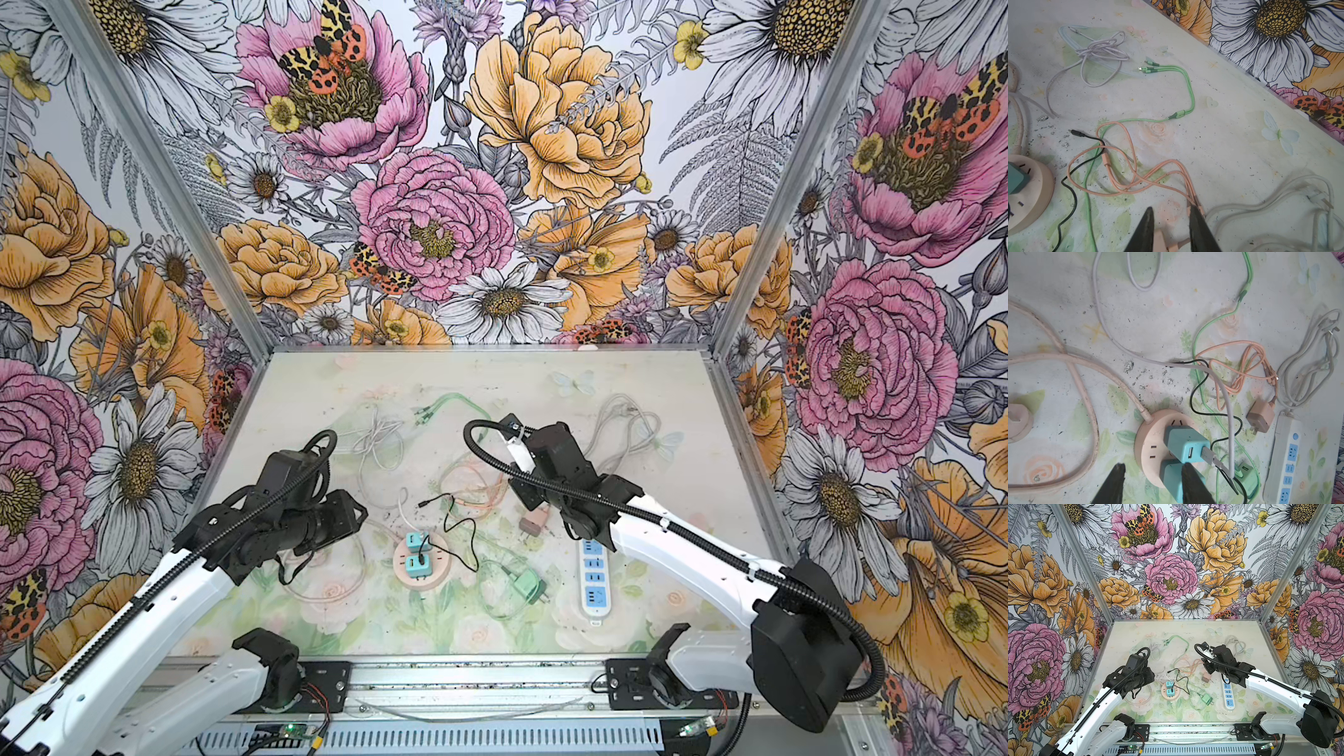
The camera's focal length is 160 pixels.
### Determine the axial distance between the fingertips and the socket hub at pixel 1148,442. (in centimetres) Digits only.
9.6

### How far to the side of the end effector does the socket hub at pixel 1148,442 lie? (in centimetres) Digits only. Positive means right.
-0.5

